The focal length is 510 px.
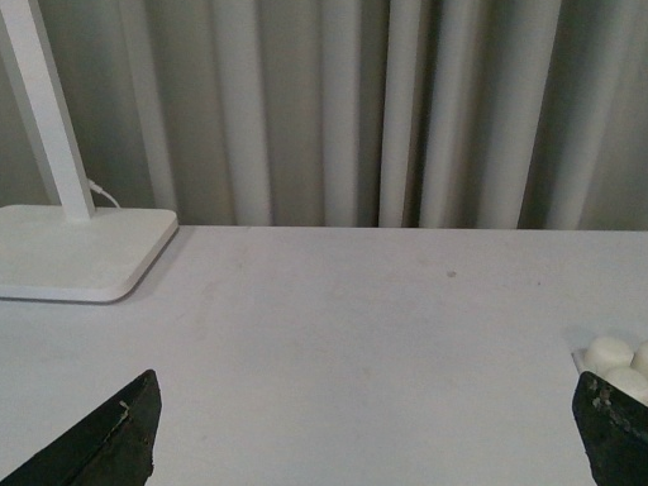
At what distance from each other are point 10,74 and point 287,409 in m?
0.444

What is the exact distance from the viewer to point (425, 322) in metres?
0.394

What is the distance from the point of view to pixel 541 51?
0.463m

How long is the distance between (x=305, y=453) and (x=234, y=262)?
0.228m

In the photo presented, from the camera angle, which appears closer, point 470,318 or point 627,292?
point 470,318

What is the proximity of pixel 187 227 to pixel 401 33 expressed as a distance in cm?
28.6

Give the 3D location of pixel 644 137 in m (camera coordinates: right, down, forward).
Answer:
(0.330, -0.108, 0.527)

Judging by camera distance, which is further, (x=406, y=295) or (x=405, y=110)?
(x=405, y=110)

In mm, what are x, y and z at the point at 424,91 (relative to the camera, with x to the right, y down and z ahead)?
(100, -151, 513)

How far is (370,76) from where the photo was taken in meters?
0.510

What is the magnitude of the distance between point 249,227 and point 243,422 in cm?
26.8

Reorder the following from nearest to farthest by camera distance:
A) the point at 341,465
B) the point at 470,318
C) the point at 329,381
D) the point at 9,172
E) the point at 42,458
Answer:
1. the point at 42,458
2. the point at 341,465
3. the point at 329,381
4. the point at 470,318
5. the point at 9,172

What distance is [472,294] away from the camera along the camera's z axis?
1.401ft

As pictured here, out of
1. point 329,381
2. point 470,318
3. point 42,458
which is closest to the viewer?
point 42,458

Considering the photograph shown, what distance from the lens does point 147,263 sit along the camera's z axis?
17.78 inches

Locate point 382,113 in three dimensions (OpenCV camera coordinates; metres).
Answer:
(0.060, -0.133, 0.529)

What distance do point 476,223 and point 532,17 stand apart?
20.8cm

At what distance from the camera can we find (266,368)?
0.347 m

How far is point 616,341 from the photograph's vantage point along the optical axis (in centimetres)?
35.5

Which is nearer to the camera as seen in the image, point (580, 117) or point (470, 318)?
point (470, 318)

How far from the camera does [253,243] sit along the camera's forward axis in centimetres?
50.8

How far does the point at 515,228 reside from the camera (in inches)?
21.68

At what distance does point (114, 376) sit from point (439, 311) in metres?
0.249
